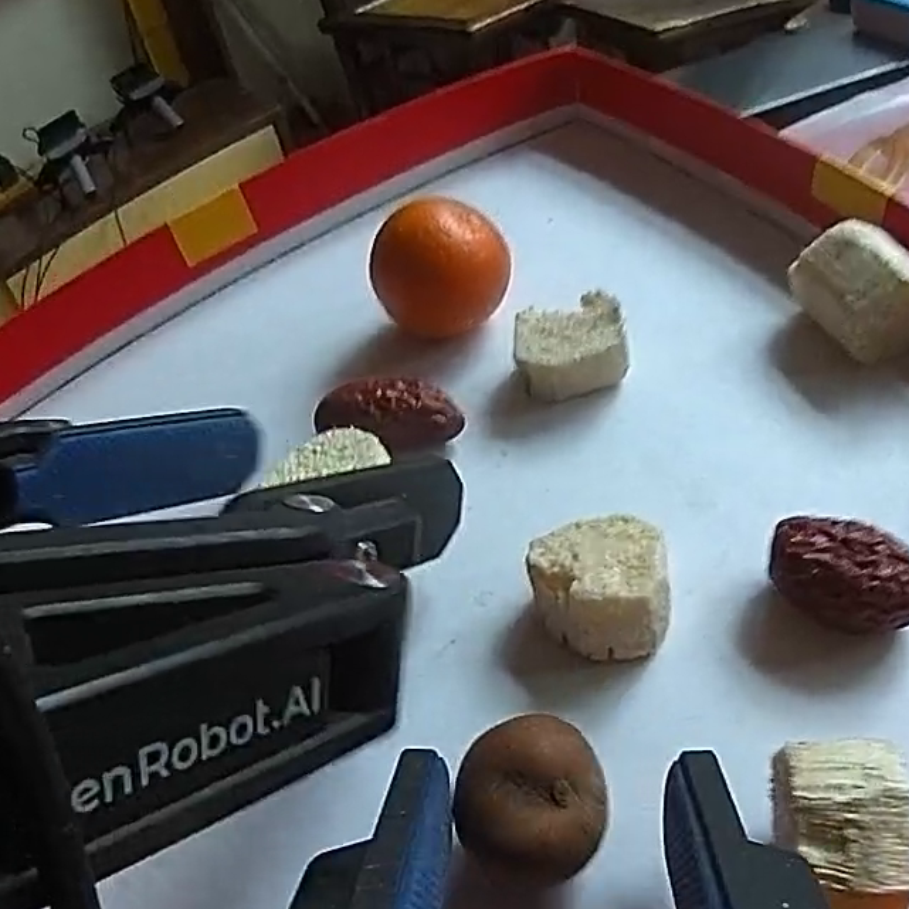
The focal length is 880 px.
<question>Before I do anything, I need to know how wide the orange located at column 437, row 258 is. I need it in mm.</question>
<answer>Just about 32 mm.</answer>
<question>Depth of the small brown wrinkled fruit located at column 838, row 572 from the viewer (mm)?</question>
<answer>Roughly 142 mm.</answer>
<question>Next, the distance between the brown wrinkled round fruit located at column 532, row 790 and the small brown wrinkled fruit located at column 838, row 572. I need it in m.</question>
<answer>Around 0.06 m.</answer>
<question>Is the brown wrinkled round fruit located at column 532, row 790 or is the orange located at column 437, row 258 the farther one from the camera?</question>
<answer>That would be the orange.</answer>
